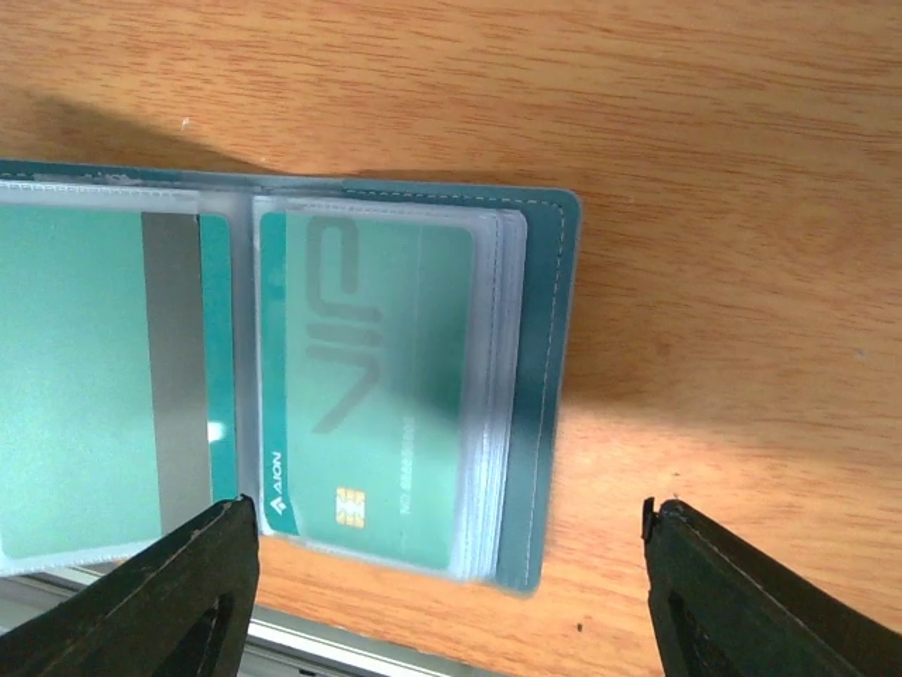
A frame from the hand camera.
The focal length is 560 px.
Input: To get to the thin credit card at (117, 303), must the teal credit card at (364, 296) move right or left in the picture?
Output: Left.
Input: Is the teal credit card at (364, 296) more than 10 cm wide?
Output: No.
